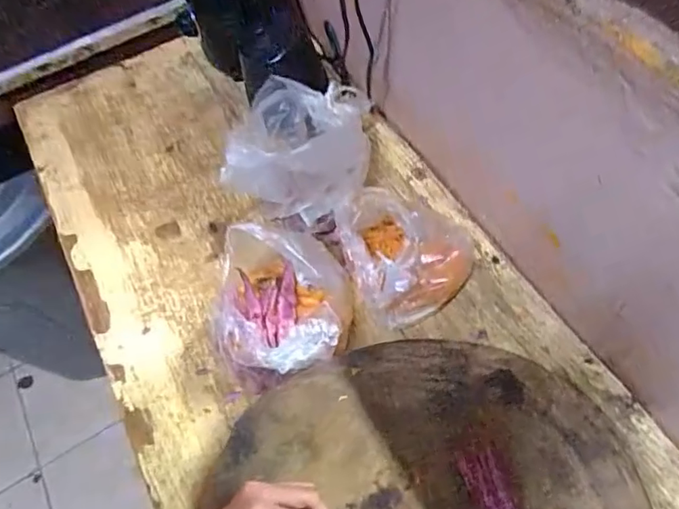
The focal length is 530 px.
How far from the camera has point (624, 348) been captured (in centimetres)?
44.5

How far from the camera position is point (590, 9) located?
30.3 centimetres

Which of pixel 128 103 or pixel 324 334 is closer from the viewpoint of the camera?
pixel 324 334

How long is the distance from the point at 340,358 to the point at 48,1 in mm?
802

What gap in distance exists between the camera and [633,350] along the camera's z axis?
0.43 metres

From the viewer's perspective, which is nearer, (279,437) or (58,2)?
(279,437)

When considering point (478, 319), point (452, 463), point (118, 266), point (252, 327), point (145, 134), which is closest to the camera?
point (452, 463)

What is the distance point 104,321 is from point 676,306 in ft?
1.92

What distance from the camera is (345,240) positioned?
1.881ft

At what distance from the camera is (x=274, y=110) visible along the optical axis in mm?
656

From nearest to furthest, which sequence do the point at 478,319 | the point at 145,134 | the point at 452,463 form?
the point at 452,463 < the point at 478,319 < the point at 145,134

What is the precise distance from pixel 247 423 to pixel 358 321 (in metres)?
0.16

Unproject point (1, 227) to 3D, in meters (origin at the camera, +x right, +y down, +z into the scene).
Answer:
(-0.570, -0.047, 0.989)

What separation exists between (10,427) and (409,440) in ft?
4.09

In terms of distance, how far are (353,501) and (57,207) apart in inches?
21.30

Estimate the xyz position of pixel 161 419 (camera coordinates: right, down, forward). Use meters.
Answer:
(-0.177, 0.167, 0.562)

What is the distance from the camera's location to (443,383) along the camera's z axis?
1.567ft

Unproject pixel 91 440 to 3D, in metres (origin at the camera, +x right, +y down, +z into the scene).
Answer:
(-0.591, 0.451, 1.367)

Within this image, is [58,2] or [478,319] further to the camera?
[58,2]

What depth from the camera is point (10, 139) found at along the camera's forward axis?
89.6 cm

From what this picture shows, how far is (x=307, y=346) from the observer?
0.48 m

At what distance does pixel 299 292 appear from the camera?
1.866ft

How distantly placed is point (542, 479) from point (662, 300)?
0.576 ft
